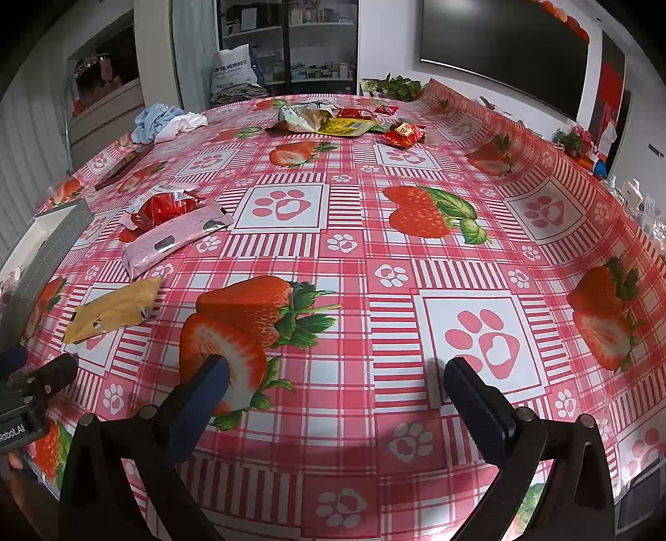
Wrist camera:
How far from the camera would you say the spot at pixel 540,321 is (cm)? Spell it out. Thirteen centimetres.
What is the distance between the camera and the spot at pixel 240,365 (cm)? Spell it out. Eleven centimetres.
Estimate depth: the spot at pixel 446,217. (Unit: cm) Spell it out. Nineteen centimetres.
